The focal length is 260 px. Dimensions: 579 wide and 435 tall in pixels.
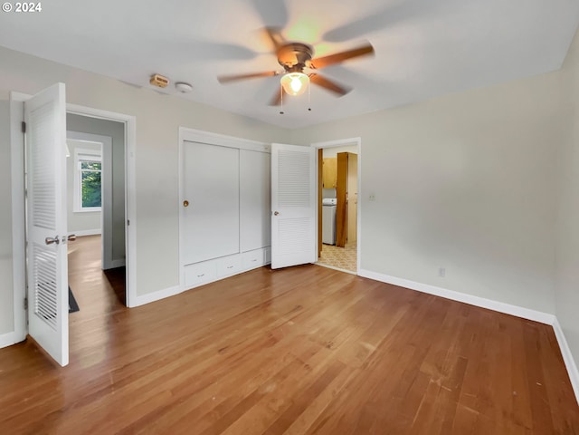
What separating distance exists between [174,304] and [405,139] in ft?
11.2

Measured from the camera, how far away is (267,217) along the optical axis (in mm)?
4336

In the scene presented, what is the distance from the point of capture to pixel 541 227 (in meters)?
2.44

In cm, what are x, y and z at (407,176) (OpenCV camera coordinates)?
(151, -53, 328)

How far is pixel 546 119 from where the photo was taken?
2379 mm

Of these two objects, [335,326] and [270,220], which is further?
[270,220]

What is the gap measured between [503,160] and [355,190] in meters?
3.50

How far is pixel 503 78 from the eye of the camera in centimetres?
251

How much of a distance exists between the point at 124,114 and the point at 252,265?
259cm

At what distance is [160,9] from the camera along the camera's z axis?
62.9 inches

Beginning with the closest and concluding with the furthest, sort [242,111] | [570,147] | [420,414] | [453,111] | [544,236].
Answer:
[420,414] < [570,147] < [544,236] < [453,111] < [242,111]

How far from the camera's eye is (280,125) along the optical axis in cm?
434

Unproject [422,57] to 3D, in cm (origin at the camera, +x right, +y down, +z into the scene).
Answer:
(111, -133, 214)

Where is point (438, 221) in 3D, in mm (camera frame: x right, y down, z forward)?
(1769, 48, 3057)

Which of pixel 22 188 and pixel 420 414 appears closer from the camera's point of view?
pixel 420 414

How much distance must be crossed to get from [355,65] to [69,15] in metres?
2.10

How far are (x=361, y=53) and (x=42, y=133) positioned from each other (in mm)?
2383

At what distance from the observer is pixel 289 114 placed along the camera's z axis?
12.2 feet

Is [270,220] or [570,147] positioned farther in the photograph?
[270,220]

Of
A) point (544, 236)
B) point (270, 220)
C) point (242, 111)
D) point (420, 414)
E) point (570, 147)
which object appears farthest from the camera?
point (270, 220)

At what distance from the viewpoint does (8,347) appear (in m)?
2.04

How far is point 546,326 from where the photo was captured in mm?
2387

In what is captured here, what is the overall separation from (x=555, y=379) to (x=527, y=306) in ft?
3.34
